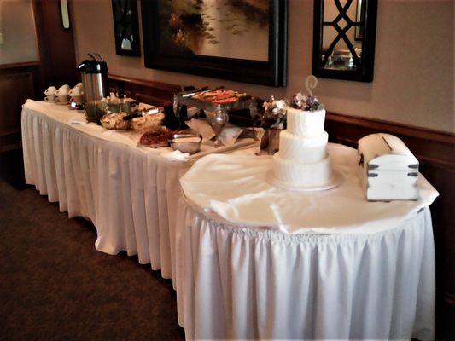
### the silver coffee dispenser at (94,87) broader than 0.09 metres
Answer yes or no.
Yes

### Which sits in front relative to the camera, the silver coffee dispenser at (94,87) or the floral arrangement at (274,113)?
The floral arrangement, I think.

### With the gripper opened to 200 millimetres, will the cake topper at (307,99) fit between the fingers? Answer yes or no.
Yes

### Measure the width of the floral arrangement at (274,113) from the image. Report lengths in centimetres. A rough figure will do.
About 12 centimetres.

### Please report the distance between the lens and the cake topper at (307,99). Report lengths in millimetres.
It's 2628 millimetres away.

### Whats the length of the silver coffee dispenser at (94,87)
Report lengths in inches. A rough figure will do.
Approximately 16 inches.

